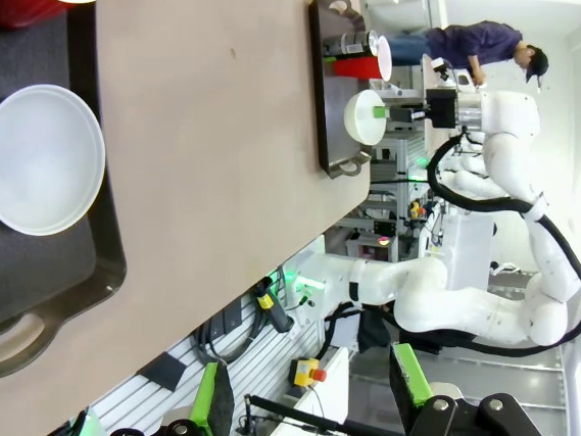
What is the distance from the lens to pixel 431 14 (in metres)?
2.96

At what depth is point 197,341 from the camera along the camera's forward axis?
26.98 inches

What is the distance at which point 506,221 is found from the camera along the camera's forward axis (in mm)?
3851

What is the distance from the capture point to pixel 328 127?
0.76 metres

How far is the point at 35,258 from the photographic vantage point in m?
0.27

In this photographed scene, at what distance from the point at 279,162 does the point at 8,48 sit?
45.9 centimetres

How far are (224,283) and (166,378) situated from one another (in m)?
0.25

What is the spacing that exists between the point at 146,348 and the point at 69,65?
31.9 centimetres

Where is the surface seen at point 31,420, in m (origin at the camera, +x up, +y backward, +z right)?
(-0.196, -0.258, -0.254)

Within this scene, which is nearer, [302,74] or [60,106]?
[60,106]

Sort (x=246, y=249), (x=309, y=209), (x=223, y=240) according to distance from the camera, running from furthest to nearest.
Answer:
(x=309, y=209), (x=246, y=249), (x=223, y=240)

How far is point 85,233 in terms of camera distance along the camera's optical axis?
12.48 inches

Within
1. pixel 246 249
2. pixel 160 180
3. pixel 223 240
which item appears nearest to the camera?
pixel 160 180

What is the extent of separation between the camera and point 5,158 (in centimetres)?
23.6

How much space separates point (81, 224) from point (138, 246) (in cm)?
8.0

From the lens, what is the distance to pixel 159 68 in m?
0.38

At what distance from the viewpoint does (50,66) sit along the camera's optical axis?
258 millimetres

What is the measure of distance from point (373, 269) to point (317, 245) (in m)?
0.18

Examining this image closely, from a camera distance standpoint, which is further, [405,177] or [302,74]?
[405,177]

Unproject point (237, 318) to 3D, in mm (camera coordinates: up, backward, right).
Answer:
(-217, -778, -115)

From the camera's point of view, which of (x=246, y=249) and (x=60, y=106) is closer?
(x=60, y=106)

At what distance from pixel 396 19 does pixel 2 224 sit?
3673 mm

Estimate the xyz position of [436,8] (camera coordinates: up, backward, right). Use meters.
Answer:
(1.972, -2.904, 1.364)
